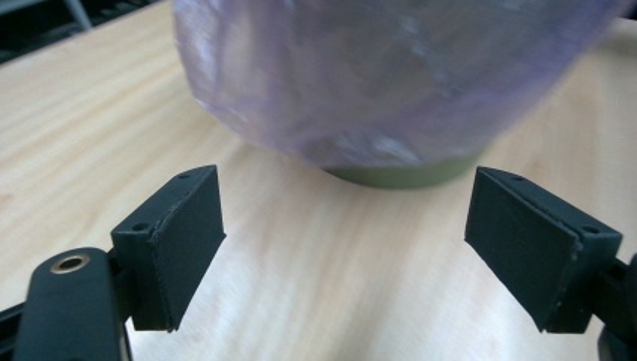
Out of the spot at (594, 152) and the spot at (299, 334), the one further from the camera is the spot at (594, 152).
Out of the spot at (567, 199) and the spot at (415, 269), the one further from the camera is the spot at (567, 199).
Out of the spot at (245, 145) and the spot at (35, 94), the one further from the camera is the spot at (35, 94).
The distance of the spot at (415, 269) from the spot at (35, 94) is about 0.35 metres.
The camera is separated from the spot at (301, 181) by 0.22 metres.
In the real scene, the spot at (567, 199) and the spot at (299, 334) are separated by 0.19 metres, point to point.
